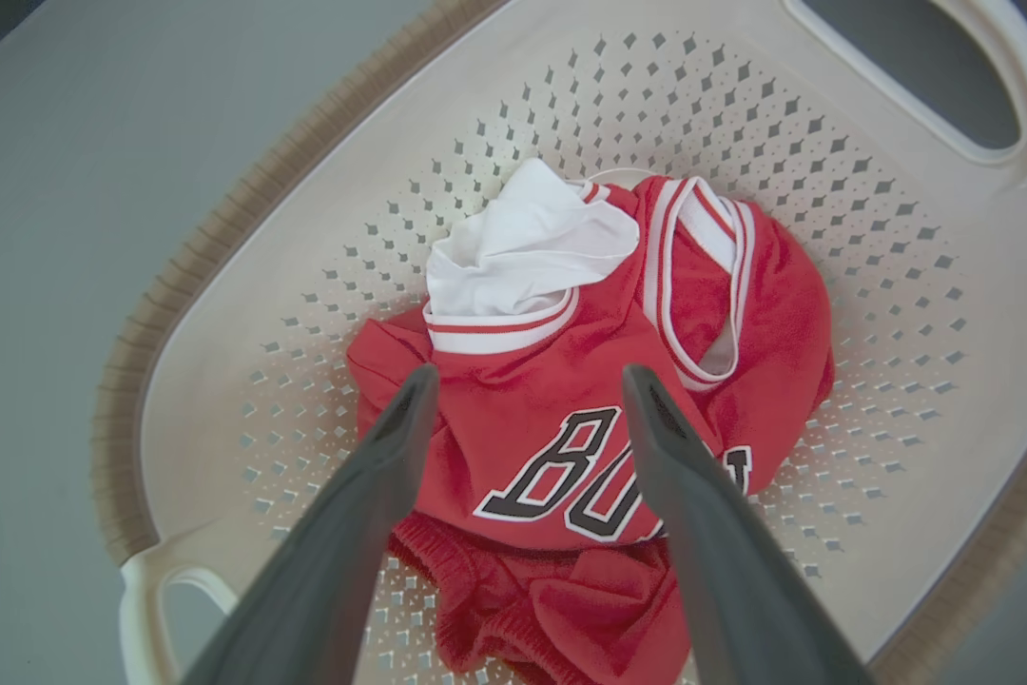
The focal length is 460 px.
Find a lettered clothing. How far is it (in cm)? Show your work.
Position in the image: (775, 343)
Opposite edges: (439, 652), (690, 177)
Size in pixels = √((690 − 439)² + (652 − 177)²) = 537 px
Physical size ≈ 24.8 cm
Distance = focal length × physical size ÷ size in pixels = 460 × 24.8 ÷ 537 = 21.2 cm
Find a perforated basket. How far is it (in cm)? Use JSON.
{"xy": [775, 144], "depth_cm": 20.4}
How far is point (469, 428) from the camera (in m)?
0.20
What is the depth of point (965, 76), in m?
0.13
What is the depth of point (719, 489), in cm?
7.4
